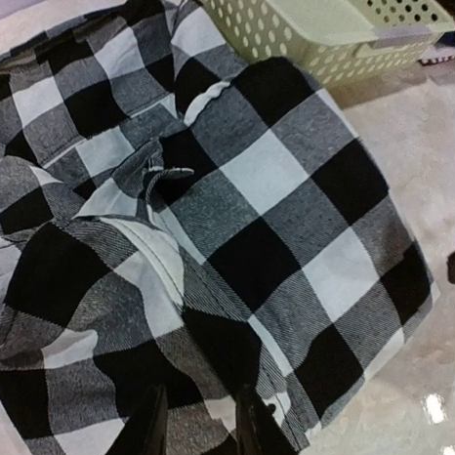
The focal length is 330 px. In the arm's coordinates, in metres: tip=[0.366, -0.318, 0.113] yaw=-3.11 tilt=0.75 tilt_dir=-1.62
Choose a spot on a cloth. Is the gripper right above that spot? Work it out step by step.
Cloth: at (185, 227)
Going straight down, the gripper lands at: (192, 378)
Error right in the picture ≈ -0.004 m
Error up in the picture ≈ 0.081 m
Picture right, in the arm's axes = (cos(yaw), sin(yaw)) = (cos(-3.11), sin(-3.11)) = (-1.000, -0.032)
Picture up, in the arm's axes = (-sin(yaw), cos(yaw)) = (0.032, -1.000)
Move = error right · picture right + error up · picture up = -0.004 · (-1.000, -0.032) + 0.081 · (0.032, -1.000) = (0.007, -0.081) m
Goal = tip + move = (0.366, -0.318) + (0.007, -0.081) = (0.373, -0.399) m
Distance to move = √(0.007² + (-0.081)²) = 0.081 m
Lined up (within 0.02 m)? 0.081 ≥ 0.02, so no
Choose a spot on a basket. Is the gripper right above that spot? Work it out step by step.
Basket: at (345, 41)
Going straight down, the gripper lands at: (192, 378)
Error right in the picture ≈ 0.095 m
Error up in the picture ≈ 0.193 m
Picture right, in the arm's axes = (cos(yaw), sin(yaw)) = (cos(-3.11), sin(-3.11)) = (-1.000, -0.032)
Picture up, in the arm's axes = (-sin(yaw), cos(yaw)) = (0.032, -1.000)
Move = error right · picture right + error up · picture up = 0.095 · (-1.000, -0.032) + 0.193 · (0.032, -1.000) = (-0.089, -0.196) m
Goal = tip + move = (0.366, -0.318) + (-0.089, -0.196) = (0.277, -0.514) m
Distance to move = √((-0.089)² + (-0.196)²) = 0.215 m
Lined up (within 0.02 m)? 0.215 ≥ 0.02, so no
